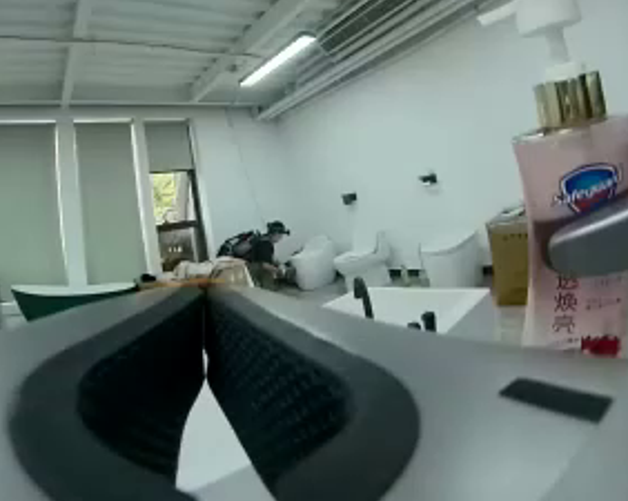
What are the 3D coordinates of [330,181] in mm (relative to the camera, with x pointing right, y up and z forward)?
(237, 884, 4509)

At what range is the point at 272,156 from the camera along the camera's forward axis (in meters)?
4.940

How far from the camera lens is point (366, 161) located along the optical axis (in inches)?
160.58

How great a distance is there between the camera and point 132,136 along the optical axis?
350.0 centimetres

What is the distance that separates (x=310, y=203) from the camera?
15.865ft

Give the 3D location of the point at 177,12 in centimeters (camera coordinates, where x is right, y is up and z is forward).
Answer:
(-100.5, 186.0, 204.1)

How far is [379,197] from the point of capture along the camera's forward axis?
162.13 inches

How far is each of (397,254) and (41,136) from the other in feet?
14.170

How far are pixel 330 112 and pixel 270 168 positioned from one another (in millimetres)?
1275

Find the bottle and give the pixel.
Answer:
(573,212)

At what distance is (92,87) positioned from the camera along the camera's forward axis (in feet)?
9.366

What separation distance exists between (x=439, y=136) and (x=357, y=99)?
3.589ft

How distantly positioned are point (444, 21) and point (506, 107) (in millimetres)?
1024

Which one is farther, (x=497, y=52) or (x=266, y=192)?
(x=266, y=192)

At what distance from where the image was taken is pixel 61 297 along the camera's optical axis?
2.510 m

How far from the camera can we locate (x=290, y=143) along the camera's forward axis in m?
4.774

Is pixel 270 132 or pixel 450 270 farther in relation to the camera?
pixel 270 132
